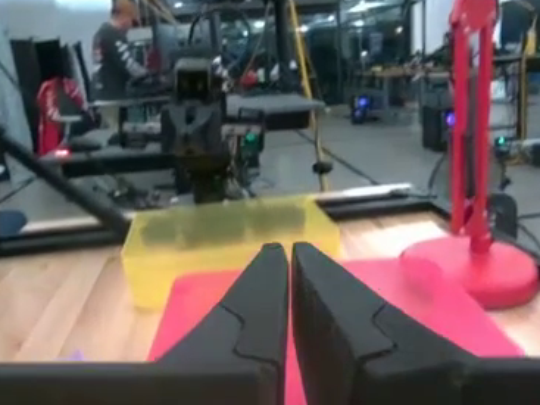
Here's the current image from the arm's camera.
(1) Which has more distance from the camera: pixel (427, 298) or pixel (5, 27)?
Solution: pixel (5, 27)
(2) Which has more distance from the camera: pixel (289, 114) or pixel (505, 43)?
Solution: pixel (505, 43)
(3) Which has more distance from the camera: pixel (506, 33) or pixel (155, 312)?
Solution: pixel (506, 33)
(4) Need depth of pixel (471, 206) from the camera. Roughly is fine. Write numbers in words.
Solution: fifty-five centimetres
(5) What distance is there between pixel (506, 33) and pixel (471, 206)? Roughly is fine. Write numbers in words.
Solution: four hundred forty centimetres
